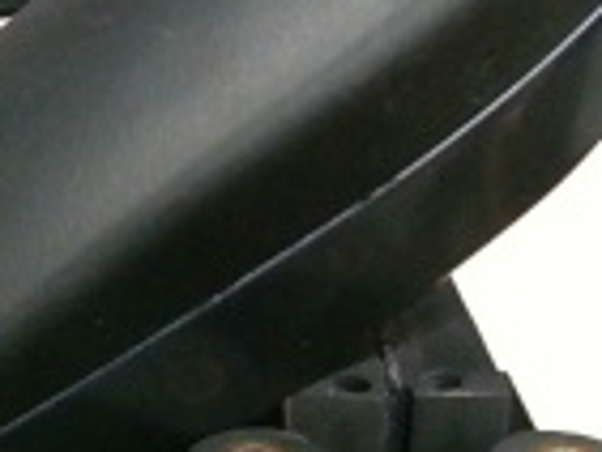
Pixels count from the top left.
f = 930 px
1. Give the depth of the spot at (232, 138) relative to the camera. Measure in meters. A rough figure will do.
0.08 meters
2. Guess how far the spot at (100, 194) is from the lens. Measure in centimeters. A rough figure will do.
8 centimeters
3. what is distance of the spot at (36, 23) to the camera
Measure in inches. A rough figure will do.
4 inches
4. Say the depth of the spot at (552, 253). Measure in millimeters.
366 millimeters
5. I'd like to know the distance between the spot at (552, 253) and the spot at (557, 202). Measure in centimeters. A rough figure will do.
4 centimeters
